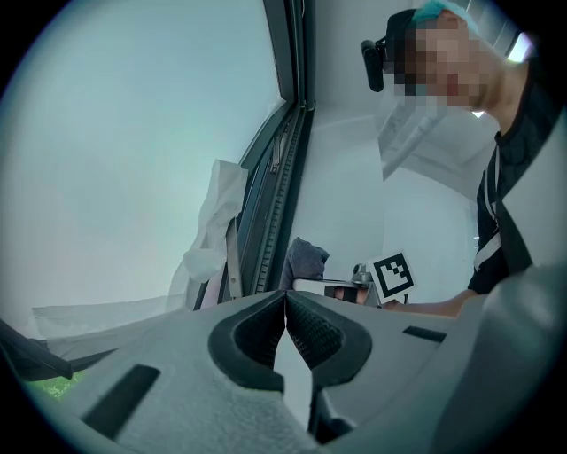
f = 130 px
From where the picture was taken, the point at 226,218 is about twenty-eight centimetres away.
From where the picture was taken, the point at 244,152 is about thirty-five centimetres away.
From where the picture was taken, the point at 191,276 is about twenty-three centimetres away.
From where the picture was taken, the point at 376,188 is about thirty-five centimetres away.
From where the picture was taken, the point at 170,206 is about twenty centimetres away.
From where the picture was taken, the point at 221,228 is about twenty-eight centimetres away.
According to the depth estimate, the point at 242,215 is thirty-six centimetres from the camera.
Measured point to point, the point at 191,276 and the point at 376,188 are fifty-three centimetres apart.
